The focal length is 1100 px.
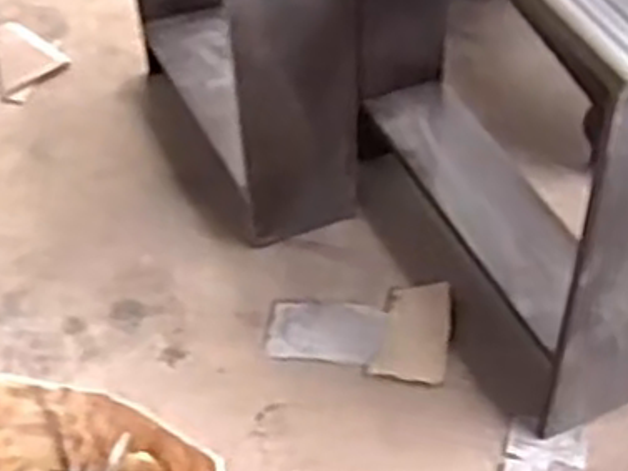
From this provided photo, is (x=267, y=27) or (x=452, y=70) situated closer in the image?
(x=267, y=27)

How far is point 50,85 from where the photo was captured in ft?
4.23

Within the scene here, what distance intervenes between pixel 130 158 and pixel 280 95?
30.0cm

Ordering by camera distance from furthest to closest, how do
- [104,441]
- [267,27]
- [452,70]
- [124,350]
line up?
1. [452,70]
2. [124,350]
3. [267,27]
4. [104,441]

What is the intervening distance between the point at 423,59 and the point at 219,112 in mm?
215

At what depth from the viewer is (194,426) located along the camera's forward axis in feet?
3.18

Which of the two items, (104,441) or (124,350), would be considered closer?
(104,441)

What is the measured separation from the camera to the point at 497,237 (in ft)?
3.35

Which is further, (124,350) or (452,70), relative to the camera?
(452,70)

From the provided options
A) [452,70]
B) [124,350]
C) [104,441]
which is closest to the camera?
[104,441]

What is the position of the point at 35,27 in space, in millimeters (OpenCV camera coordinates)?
(-315, -241, 1359)

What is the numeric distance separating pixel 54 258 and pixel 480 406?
449 millimetres

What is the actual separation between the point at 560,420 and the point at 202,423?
1.021 feet

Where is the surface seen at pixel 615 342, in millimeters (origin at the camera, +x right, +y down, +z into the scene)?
(248, 88, 875)

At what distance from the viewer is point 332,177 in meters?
1.06

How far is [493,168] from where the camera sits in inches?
42.68

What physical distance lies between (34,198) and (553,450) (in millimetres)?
591

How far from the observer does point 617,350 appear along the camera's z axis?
88.7 centimetres

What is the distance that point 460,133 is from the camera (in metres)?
1.12

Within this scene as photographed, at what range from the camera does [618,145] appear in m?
0.70

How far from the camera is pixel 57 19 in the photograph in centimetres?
136.5

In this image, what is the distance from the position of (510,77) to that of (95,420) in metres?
0.74

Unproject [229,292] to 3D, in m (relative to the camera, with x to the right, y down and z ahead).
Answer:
(-0.077, 0.055, 1.076)
